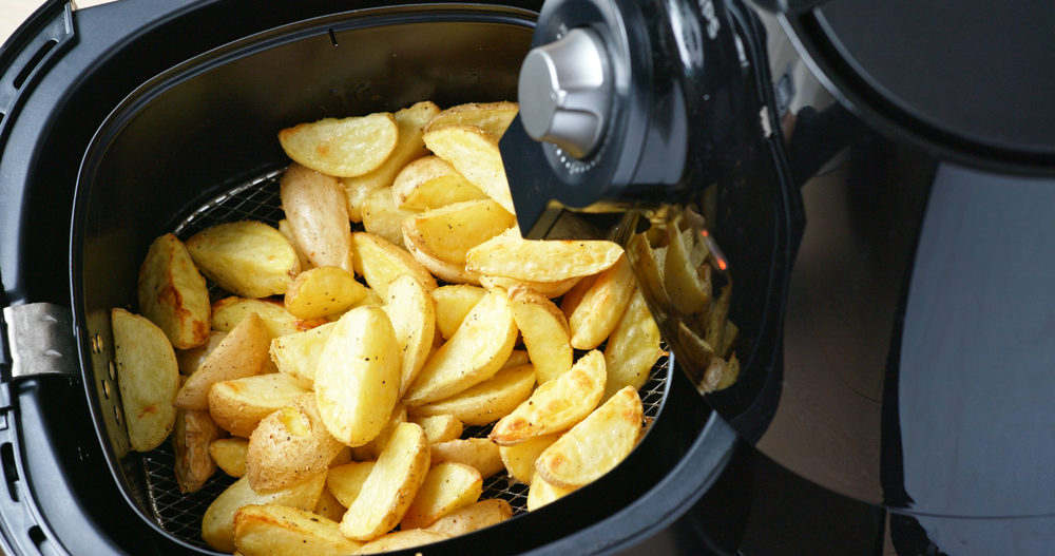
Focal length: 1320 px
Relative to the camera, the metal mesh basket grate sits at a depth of 0.57 metres.
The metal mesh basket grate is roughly 0.22 metres across.
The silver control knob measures 0.04 metres across.
